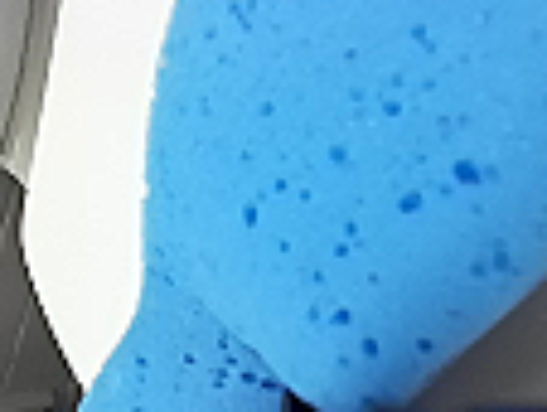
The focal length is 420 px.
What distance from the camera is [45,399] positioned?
2.902 feet

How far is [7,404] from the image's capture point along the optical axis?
2.681 ft

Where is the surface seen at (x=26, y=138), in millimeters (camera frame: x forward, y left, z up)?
(392, 237, 65)

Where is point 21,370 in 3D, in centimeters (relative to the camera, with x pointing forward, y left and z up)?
(82.2, 50.9, -33.3)

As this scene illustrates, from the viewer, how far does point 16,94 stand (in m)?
0.389

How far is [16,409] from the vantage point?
2.705ft

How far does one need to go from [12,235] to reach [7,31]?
0.409 meters

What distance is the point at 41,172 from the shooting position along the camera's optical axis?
296 mm

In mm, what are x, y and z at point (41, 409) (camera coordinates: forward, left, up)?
(874, 498, -437)

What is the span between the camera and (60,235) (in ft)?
0.917

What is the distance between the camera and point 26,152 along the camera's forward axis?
39.7cm

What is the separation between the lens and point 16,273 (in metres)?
0.706

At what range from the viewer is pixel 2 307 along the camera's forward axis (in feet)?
2.354
